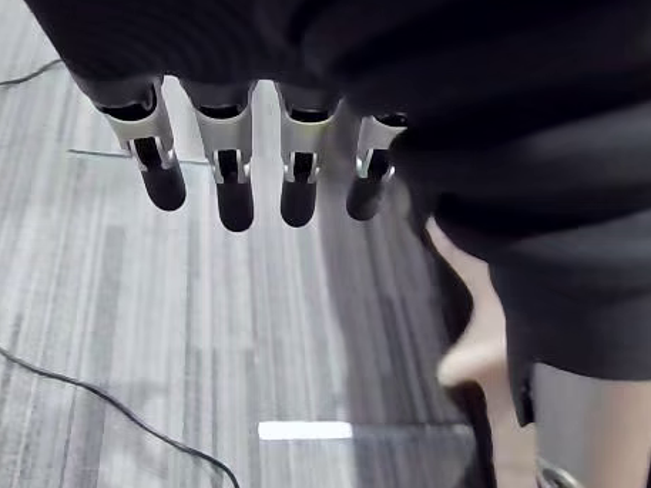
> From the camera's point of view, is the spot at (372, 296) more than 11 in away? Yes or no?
Yes.
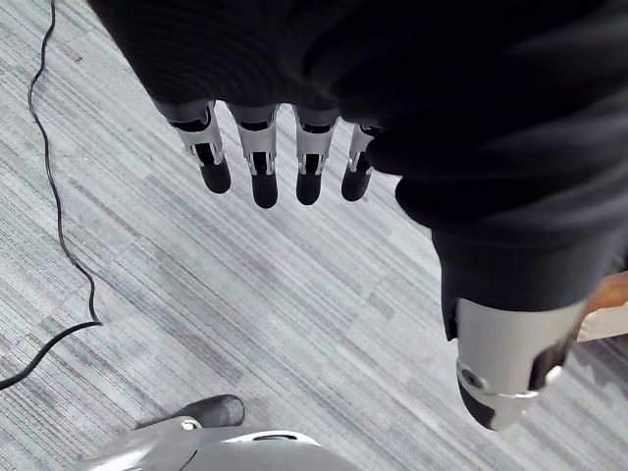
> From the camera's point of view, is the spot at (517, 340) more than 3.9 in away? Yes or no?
No.
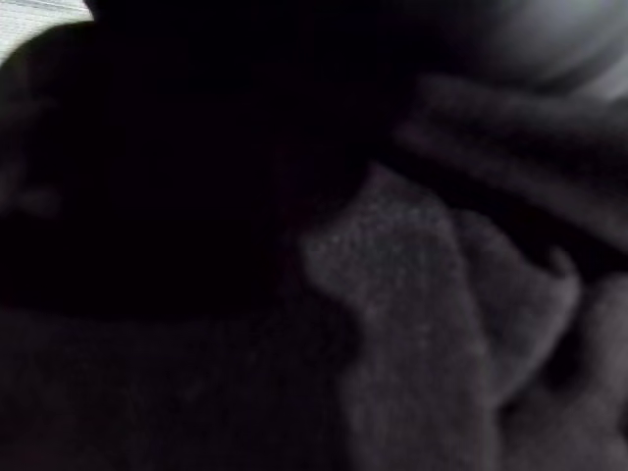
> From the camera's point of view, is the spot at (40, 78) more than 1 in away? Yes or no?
Yes.
